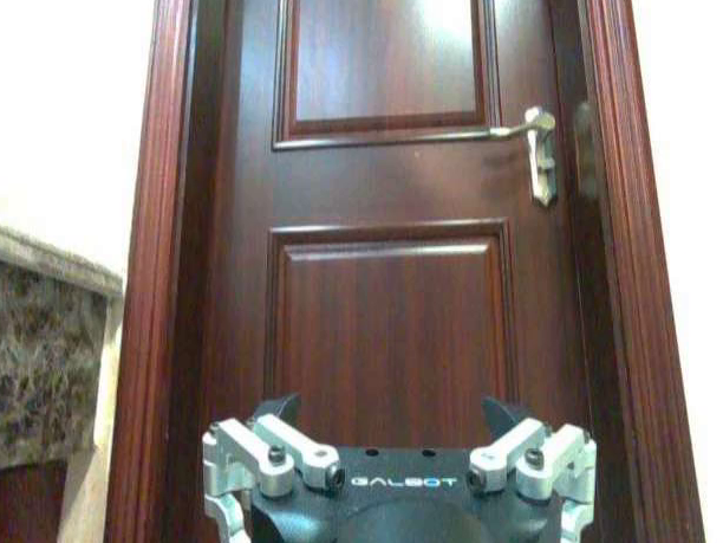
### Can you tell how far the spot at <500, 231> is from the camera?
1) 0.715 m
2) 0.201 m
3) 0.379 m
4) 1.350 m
1) 0.715 m

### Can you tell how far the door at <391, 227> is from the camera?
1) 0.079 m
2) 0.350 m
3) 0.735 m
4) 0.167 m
3) 0.735 m

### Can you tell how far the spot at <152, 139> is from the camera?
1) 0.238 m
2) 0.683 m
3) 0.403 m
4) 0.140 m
2) 0.683 m

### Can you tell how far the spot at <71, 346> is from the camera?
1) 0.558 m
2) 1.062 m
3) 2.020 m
1) 0.558 m

